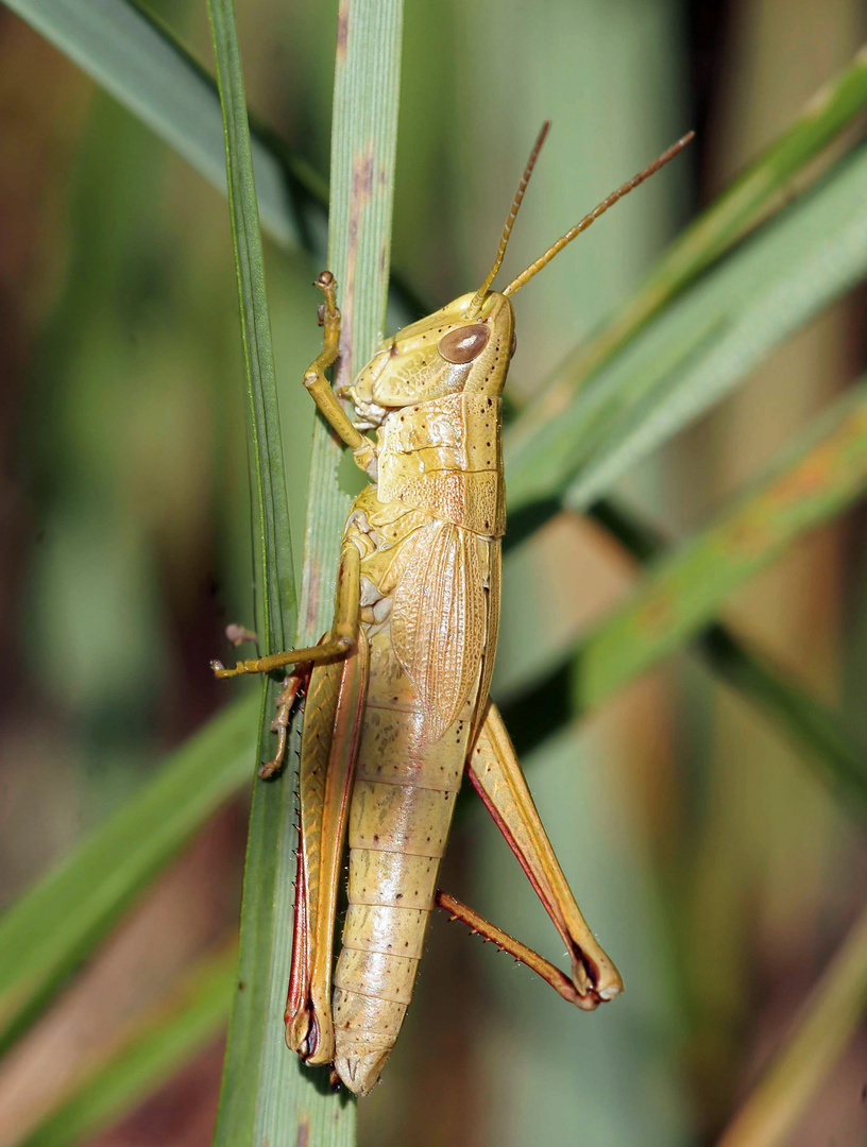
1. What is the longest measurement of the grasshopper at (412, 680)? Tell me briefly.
Along its longest axis, the grasshopper at (412, 680) measures 29mm.
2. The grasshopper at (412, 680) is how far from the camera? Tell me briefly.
The grasshopper at (412, 680) has a depth from the camera of 31mm.
